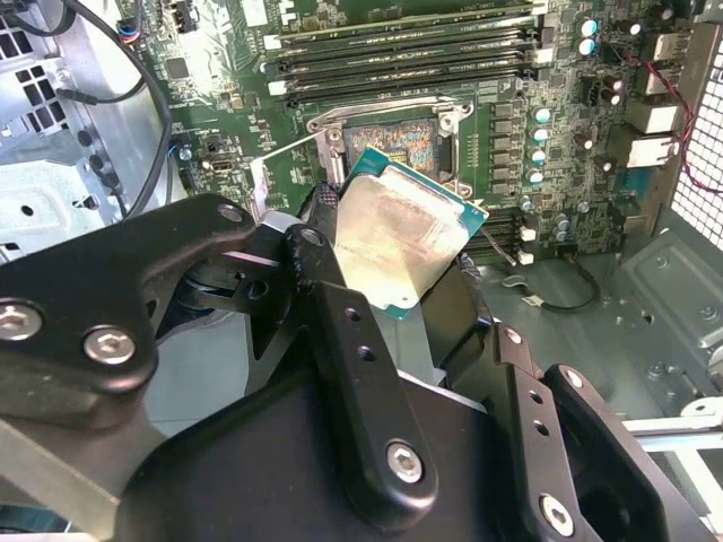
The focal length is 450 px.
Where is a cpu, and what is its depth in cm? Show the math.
Location: (402, 237)
Opposite edges: (338, 204), (447, 268)
Span in the image = √((447 - 338)² + (268 - 204)²) = 126 px
Physical span ≈ 4.1 cm
Distance from the camera = focal length · physical span / span in the image = 450 · 4.1 / 126 = 14.6 cm
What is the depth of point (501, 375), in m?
0.101
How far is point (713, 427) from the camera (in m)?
0.212
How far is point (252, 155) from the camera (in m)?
0.293
